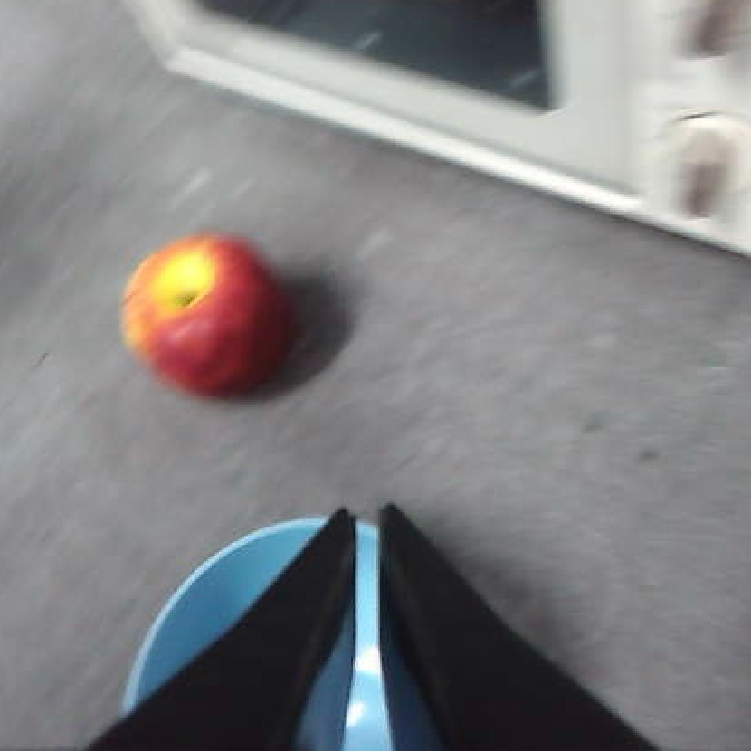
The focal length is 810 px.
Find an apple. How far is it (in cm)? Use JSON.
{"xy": [207, 319], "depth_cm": 34.2}
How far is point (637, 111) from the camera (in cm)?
30.9
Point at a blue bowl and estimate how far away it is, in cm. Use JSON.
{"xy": [230, 581], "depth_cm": 29.5}
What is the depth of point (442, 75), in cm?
37.8
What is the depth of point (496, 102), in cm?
36.0
